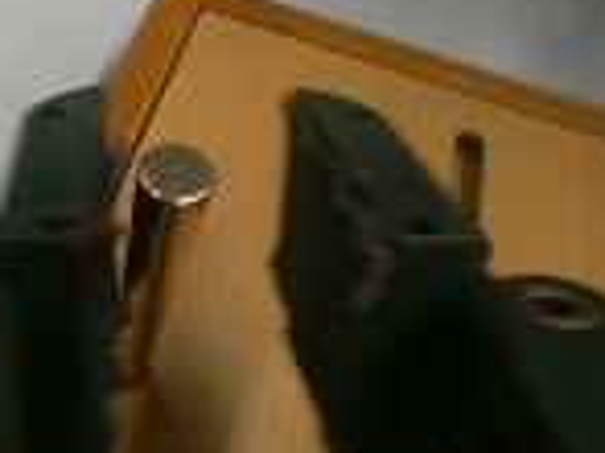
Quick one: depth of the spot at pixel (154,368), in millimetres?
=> About 117 millimetres.
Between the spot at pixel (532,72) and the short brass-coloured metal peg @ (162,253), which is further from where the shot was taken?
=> The spot at pixel (532,72).
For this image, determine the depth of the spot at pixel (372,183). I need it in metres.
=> About 0.083 metres.
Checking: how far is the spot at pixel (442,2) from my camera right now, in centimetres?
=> About 22.3 centimetres.
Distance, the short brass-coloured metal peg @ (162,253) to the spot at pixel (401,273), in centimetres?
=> About 2.2 centimetres.
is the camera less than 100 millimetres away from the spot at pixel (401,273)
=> Yes.
